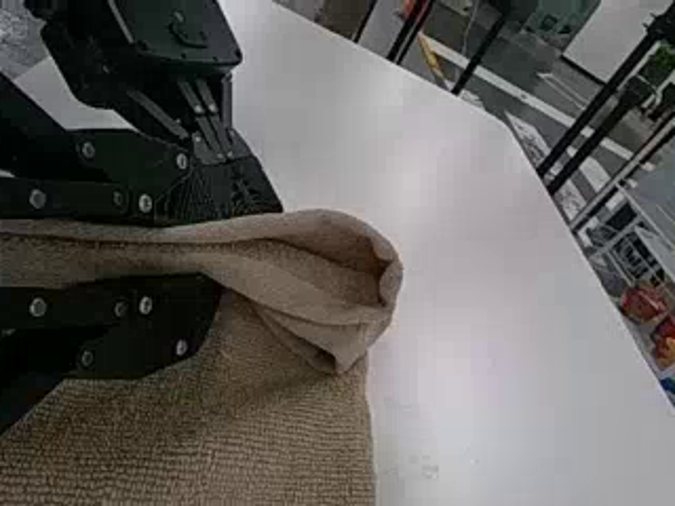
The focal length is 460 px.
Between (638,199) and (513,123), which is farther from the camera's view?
(513,123)

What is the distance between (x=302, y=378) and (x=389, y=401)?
2.46 inches

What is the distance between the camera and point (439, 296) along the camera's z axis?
370 mm

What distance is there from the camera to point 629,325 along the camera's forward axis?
4.846 feet

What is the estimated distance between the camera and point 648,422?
36.7cm

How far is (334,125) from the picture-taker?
0.51 m

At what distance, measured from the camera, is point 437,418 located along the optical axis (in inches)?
10.97

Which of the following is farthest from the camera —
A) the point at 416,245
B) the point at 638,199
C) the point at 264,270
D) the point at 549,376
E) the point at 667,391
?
the point at 638,199

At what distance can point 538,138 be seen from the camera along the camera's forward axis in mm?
4362

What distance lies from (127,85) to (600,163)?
18.418 feet

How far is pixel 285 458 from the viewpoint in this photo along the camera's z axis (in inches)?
8.24

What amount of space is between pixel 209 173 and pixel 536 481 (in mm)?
271

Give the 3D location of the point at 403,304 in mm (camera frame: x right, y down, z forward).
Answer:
(51, 39, 344)

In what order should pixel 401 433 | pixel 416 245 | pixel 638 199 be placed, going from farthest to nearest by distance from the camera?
pixel 638 199, pixel 416 245, pixel 401 433

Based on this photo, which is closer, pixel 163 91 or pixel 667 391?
pixel 163 91

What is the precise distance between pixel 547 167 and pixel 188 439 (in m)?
2.22

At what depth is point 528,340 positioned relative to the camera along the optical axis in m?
0.38

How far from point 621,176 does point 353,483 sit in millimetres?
1874

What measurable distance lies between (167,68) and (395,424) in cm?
23.5

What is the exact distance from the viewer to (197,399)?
8.44 inches

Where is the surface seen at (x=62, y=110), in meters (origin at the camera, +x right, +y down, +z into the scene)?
(-0.191, -0.100, 0.336)

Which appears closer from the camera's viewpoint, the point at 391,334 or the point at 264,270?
the point at 264,270

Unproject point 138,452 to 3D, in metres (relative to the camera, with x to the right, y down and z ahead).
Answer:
(-0.079, 0.080, 0.191)
